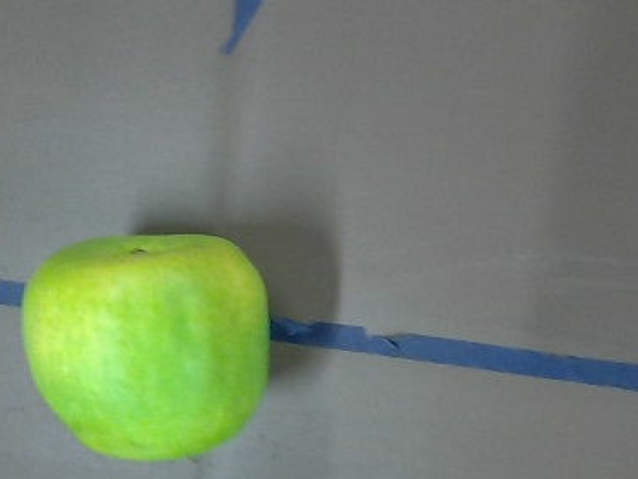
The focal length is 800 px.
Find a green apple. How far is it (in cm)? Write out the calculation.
Location: (146, 327)
Endpoints: (24, 347), (267, 347)
Size in pixels = 267 - 24 = 243 px
Real size ≈ 7.5 cm
Depth = focal length * real size / size in pixels = 800 * 7.5 / 243 = 24.7 cm
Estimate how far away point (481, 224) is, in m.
0.28
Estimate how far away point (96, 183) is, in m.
0.29
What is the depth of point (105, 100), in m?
0.28
